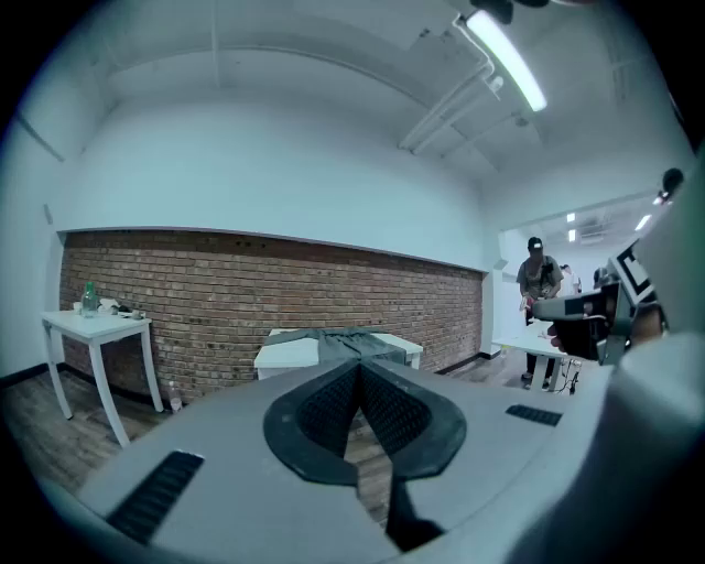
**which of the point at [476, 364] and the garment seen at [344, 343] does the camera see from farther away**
The point at [476, 364].

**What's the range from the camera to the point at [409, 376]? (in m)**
0.08 m.

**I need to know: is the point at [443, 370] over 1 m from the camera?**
Yep.

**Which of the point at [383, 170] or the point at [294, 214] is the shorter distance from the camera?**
The point at [294, 214].

